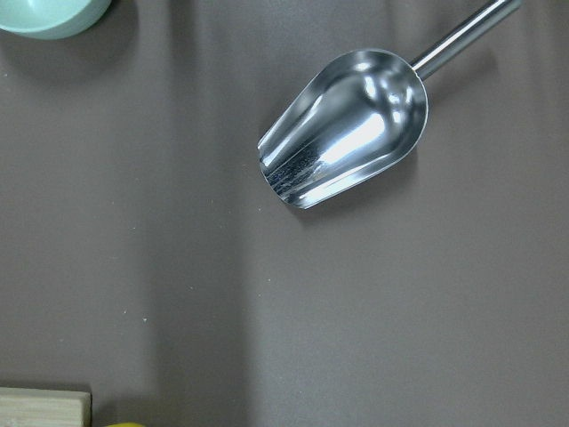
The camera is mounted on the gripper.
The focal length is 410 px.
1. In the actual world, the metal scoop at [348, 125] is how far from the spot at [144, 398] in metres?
0.303 metres.
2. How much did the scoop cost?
Can't tell from the photo.
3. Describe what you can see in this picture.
A shiny metal scoop lies on a plain grey surface, with parts of a pale green rounded object, a light-coloured block-like object and something yellow at the edges.
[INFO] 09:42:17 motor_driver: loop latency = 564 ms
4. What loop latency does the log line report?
The loop latency is 564 ms.
